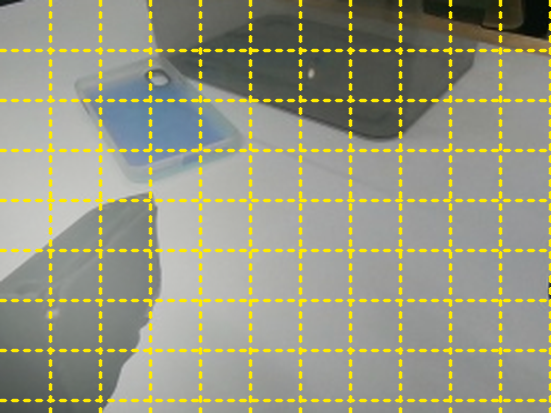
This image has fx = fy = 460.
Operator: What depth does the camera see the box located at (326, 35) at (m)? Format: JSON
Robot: {"answer_m": 0.27}
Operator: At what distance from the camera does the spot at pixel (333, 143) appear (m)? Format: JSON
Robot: {"answer_m": 0.29}
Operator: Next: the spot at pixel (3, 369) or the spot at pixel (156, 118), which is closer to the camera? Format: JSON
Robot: {"answer": "spot at pixel (3, 369)"}
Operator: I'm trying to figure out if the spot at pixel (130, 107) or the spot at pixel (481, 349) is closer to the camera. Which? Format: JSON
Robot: {"answer": "spot at pixel (481, 349)"}
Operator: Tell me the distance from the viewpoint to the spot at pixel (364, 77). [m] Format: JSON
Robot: {"answer_m": 0.27}
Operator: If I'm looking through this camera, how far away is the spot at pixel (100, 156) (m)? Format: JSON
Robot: {"answer_m": 0.30}
